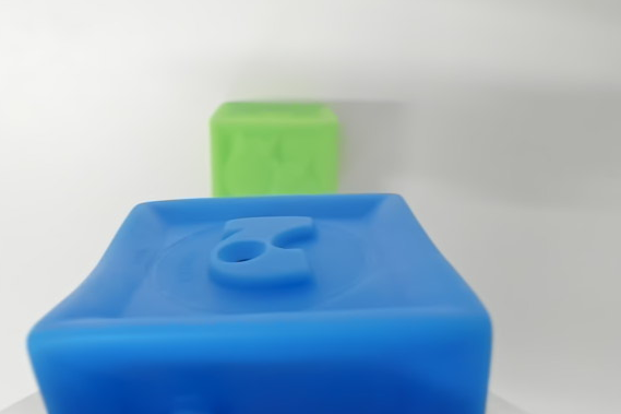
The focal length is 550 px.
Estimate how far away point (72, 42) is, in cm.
27.1
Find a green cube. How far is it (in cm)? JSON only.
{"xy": [270, 148], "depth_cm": 23.3}
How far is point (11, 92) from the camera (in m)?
0.277
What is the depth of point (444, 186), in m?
0.290
